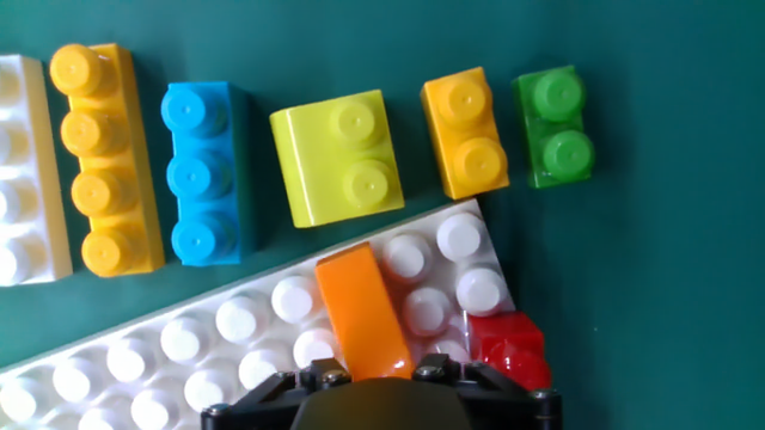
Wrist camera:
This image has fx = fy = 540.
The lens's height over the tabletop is 12.8 inches.
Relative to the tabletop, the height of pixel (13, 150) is 1.0 inches.
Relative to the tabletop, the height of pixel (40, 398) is 1.3 inches.
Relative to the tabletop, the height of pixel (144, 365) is 1.4 inches.
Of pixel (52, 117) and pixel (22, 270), pixel (22, 270) is higher.
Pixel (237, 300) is 1.4 inches above the tabletop.
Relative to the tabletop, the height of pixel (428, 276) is 1.3 inches.
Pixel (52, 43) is 0.0 inches above the tabletop.
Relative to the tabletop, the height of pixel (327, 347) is 1.6 inches.
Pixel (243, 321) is 1.5 inches above the tabletop.
